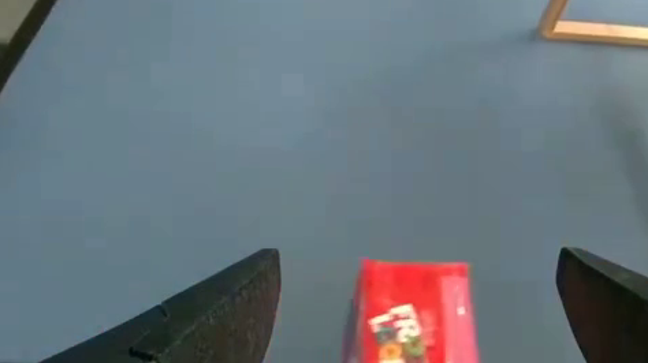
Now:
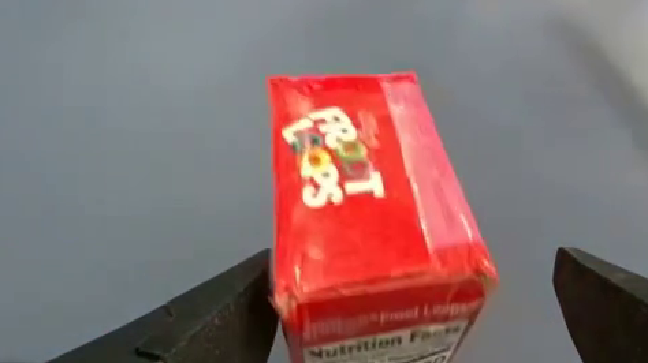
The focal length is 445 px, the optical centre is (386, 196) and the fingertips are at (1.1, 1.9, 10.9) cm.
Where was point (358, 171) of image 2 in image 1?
out of view
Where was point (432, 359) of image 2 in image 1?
out of view
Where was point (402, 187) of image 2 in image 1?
out of view
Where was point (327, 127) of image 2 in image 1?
[401, 323]
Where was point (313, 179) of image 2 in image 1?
out of view
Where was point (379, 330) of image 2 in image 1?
out of view
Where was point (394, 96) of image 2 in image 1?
[447, 292]
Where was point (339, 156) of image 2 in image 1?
[407, 350]
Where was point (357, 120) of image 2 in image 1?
[421, 318]
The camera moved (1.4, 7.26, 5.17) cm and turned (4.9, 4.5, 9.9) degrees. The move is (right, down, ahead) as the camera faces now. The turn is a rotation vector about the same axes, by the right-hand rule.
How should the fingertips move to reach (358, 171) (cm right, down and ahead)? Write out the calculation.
Match in image 1: out of view, so can't triangulate
Depth ≈ 9.7 cm
Right of the camera = (x - centre x) · depth / focal length = (358 - 386) · 9.7 / 445 = -0.6 cm
Down from the camera = (y - centre y) · depth / focal length = (171 - 196) · 9.7 / 445 = -0.5 cm
From the fingertips = (right, down, depth) - fingertips = (-0.6, -0.5, 9.7) - (1.1, 1.9, 10.9) = (-1.7, -2.4, -1.2) cm
If I closed now, would that point be between the fingertips? no
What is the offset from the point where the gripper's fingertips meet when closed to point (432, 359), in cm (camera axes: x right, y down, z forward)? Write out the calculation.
Match in image 1: out of view, so can't triangulate
Depth ≈ 11.0 cm
Right of the camera = (x - centre x) · depth / focal length = (432 - 386) · 11.0 / 445 = 1.1 cm
Down from the camera = (y - centre y) · depth / focal length = (359 - 196) · 11.0 / 445 = 4.0 cm
From the fingertips = (right, down, depth) - fingertips = (1.1, 4.0, 11.0) - (1.1, 1.9, 10.9) = (0.0, 2.1, 0.1) cm
If I closed now, would that point be between the fingertips? no
